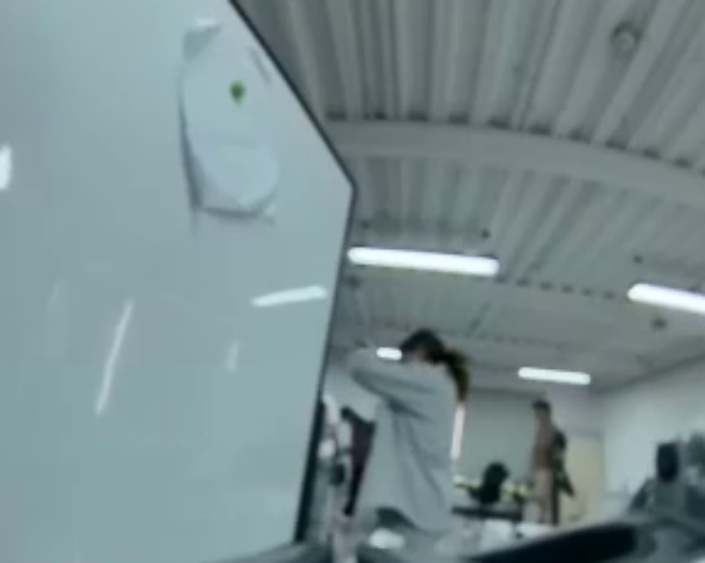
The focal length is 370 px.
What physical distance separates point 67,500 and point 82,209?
0.992 ft

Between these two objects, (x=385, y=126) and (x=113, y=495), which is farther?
(x=385, y=126)

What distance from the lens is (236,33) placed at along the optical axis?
57.3 centimetres

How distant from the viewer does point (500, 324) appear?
4.638 m

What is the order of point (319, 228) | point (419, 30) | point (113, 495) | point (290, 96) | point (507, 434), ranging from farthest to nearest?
point (507, 434) > point (419, 30) > point (319, 228) > point (290, 96) > point (113, 495)

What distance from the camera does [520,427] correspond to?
451.2 cm

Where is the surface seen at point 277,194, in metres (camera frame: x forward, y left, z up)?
(0.677, 0.135, 0.161)

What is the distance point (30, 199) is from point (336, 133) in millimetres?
2277

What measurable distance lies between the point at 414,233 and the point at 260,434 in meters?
3.132

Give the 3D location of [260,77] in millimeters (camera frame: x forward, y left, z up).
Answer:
(636, 159, 372)

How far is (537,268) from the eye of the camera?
3.666m

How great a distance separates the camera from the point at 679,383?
3869mm

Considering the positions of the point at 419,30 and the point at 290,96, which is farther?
the point at 419,30

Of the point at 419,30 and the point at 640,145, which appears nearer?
the point at 419,30

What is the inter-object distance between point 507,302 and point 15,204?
442.1 cm

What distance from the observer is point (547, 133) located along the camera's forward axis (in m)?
2.181

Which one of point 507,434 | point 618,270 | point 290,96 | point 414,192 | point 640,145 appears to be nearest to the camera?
point 290,96

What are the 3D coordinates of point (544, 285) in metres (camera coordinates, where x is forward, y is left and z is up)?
(3.942, -2.152, 0.018)

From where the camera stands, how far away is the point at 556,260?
11.418ft

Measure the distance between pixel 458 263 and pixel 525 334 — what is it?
2.307m

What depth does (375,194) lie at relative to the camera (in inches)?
121.76

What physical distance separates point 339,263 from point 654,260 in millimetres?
3601

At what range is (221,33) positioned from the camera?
541 millimetres
